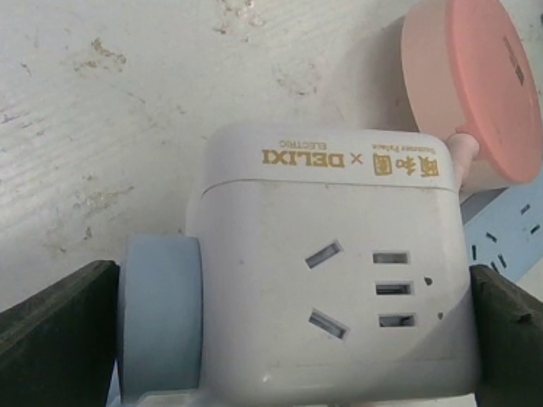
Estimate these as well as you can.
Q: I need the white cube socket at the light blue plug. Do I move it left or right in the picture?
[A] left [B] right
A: A
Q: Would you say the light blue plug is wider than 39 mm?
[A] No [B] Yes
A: A
